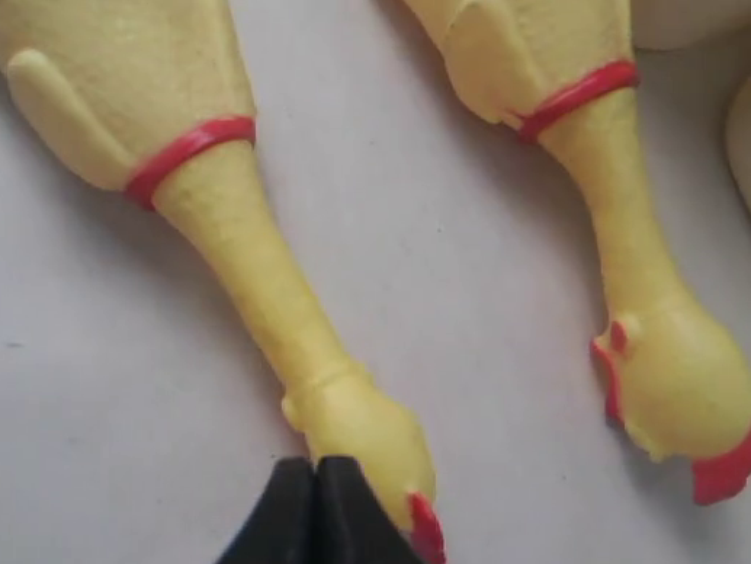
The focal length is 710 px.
- Report the distance the chicken @ column 132, row 87 lies ahead of the fingertips along the gripper's heading. [mm] Tell me briefly.
- 134 mm or so.
- which way to nudge the arm for the chicken @ column 132, row 87, left or right
Tell me briefly.
- Left!
